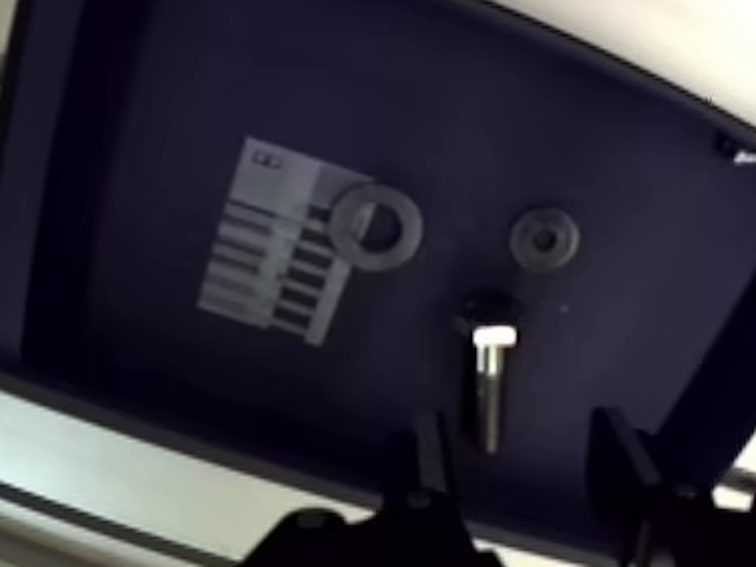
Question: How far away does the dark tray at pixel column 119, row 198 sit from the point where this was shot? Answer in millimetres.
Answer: It's about 190 millimetres away.

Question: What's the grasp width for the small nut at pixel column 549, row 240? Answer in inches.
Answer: I'd estimate 0.7 inches.

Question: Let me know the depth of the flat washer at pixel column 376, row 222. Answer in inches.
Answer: The camera is 7.6 inches from the flat washer at pixel column 376, row 222.

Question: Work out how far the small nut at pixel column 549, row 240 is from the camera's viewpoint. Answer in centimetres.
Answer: That's 19.5 centimetres.

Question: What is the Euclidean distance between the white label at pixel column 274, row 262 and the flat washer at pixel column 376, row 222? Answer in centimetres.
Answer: 2.9 centimetres or so.

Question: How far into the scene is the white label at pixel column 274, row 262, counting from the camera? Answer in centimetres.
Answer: That's 19.9 centimetres.

